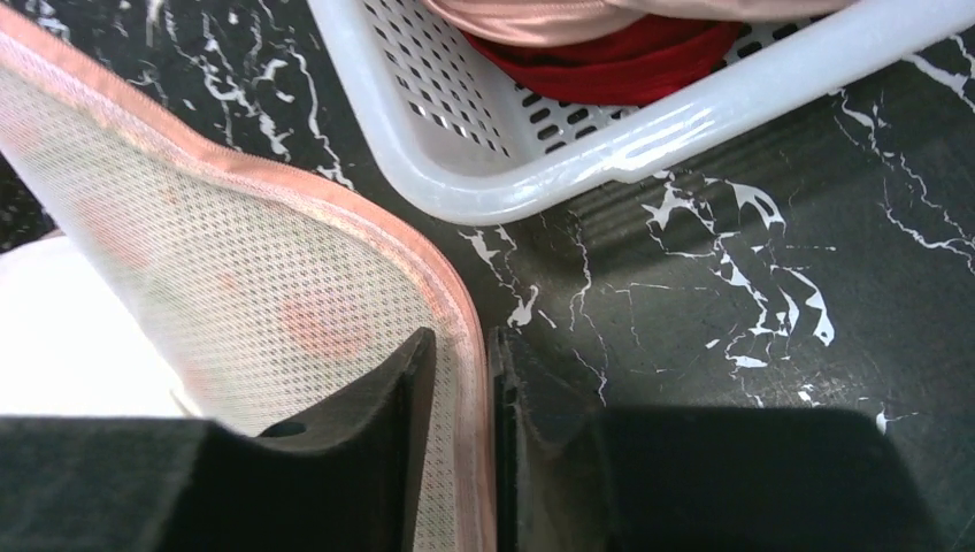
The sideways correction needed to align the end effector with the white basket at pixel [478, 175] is 0.6 cm to the right.
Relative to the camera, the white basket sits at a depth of 15.5 cm.
